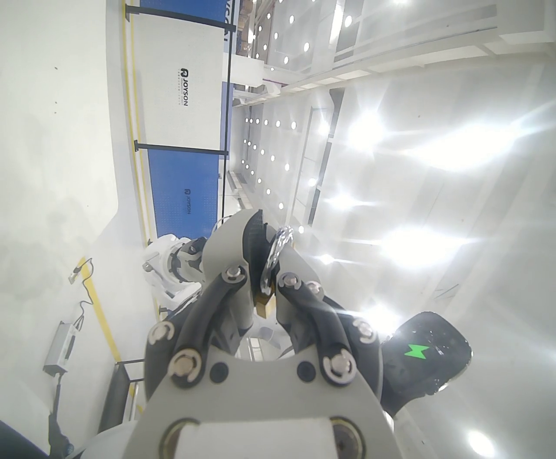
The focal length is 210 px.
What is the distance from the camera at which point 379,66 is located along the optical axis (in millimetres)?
4088

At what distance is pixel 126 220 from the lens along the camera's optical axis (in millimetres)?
2496

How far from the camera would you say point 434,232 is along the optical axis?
12.091 feet

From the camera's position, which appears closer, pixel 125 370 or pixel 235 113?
pixel 125 370

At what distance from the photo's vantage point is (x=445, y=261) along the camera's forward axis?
3562 millimetres

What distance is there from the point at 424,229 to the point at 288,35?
7.53 meters

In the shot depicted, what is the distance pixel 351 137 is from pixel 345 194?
1.46m

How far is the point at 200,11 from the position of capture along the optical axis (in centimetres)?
215.4

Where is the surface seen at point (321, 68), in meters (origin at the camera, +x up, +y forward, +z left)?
(4.532, 5.695, -1.456)

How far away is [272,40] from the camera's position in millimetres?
6691

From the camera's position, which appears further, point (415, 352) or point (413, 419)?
point (413, 419)

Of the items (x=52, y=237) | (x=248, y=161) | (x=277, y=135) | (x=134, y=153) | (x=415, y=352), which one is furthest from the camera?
(x=248, y=161)

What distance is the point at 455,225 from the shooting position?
3.38 metres

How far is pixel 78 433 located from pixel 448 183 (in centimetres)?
540.8

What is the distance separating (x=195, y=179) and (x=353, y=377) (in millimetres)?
3277

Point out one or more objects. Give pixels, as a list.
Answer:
- silver shackle (278, 250)

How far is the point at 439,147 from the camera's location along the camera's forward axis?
3554 mm

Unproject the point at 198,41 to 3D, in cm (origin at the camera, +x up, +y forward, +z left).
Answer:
(218.6, 229.0, 83.1)
